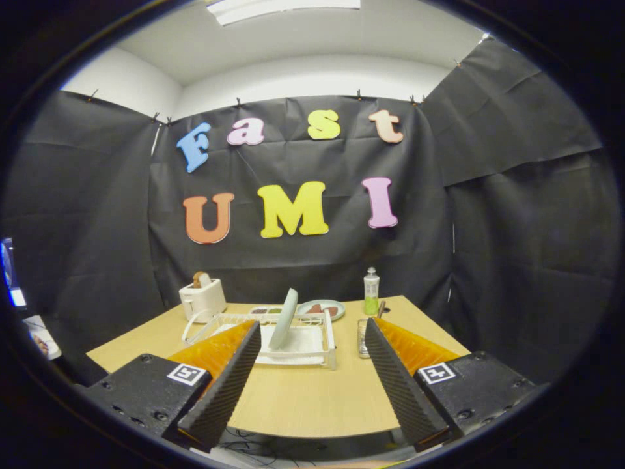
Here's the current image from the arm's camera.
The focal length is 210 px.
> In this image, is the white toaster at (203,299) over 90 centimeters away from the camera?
No
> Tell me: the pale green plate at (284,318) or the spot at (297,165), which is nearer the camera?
Pretty sure it's the pale green plate at (284,318).
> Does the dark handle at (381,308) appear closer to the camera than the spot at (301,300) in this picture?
Yes
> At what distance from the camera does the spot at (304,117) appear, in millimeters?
Looks like 1056 millimeters.
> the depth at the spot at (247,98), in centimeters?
Looks like 106.6 centimeters.
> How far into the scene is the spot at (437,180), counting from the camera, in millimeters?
Estimated at 1028 millimeters.
